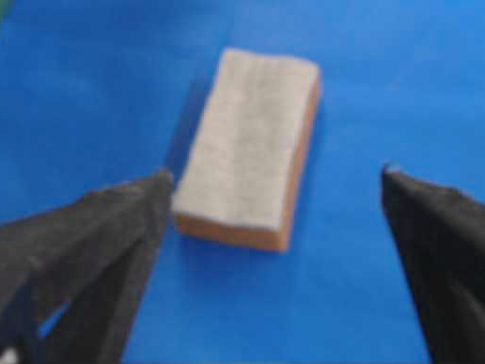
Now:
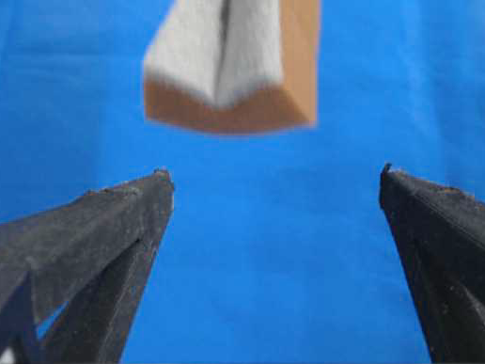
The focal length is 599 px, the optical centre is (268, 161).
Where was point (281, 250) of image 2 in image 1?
out of view
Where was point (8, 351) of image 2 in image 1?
on the gripper
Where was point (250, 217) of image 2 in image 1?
hidden
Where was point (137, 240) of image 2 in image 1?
on the gripper
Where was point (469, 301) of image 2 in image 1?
on the gripper
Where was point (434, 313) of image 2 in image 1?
on the gripper
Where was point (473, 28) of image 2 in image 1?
out of view
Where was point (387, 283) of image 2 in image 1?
out of view
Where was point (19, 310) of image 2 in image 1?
on the gripper
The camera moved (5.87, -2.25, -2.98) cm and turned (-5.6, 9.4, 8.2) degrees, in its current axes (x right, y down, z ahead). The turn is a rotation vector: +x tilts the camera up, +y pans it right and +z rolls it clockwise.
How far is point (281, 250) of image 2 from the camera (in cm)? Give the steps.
In image 1: out of view, so can't triangulate
Depth ≈ 33.5 cm
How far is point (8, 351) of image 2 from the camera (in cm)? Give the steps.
In image 1: it moves with the camera, so can't triangulate
Depth ≈ 8.9 cm
